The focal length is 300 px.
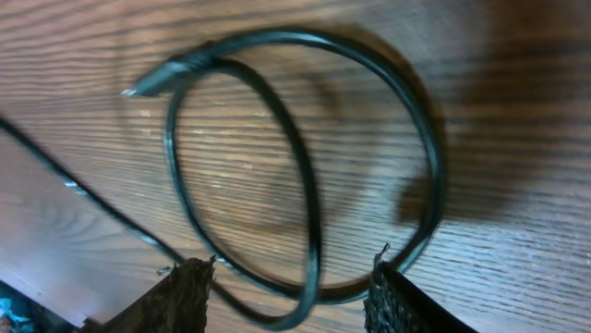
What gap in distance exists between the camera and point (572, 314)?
0.305ft

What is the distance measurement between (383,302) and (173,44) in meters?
0.118

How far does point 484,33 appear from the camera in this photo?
7.2 cm

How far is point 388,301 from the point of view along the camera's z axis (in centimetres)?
8.2

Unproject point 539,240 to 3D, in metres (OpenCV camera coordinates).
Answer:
(0.073, 0.022, 0.088)

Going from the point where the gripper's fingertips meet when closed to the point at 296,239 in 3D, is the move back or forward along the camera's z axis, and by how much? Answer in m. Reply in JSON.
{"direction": "forward", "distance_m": 0.041}

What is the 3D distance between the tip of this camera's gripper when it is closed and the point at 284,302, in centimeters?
8.0

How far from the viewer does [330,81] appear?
0.095 metres

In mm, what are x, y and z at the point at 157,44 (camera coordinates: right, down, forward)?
(-55, -49, 121)

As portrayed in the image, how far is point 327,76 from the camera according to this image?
0.310 feet

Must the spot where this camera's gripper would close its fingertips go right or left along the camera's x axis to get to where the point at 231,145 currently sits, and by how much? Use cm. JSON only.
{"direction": "left", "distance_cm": 2.6}

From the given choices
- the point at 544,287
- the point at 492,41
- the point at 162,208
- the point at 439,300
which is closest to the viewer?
the point at 492,41

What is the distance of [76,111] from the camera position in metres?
0.173

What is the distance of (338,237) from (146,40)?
0.113m

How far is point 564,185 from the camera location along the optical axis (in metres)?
0.078

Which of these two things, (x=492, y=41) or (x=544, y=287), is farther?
(x=544, y=287)

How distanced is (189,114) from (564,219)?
13.5 centimetres

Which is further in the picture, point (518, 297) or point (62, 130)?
point (62, 130)

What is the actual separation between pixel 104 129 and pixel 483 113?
18.0 cm

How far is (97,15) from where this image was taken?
12.9 centimetres

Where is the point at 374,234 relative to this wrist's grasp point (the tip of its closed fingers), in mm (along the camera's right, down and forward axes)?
(31, -8, 20)

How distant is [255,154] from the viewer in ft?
0.406

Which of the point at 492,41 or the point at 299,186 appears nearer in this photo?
the point at 492,41

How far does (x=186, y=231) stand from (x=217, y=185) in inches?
2.02

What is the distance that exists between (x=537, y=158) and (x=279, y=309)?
0.468ft

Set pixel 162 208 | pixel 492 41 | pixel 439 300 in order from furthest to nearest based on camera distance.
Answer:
pixel 162 208
pixel 439 300
pixel 492 41

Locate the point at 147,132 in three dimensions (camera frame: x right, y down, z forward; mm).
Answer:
(-73, -16, 151)
